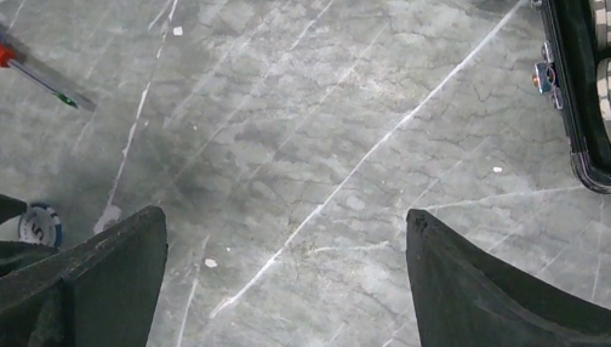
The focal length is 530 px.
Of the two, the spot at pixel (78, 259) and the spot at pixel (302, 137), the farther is the spot at pixel (302, 137).
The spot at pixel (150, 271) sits 5.3 inches from the camera.
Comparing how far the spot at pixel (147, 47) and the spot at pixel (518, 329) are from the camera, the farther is the spot at pixel (147, 47).
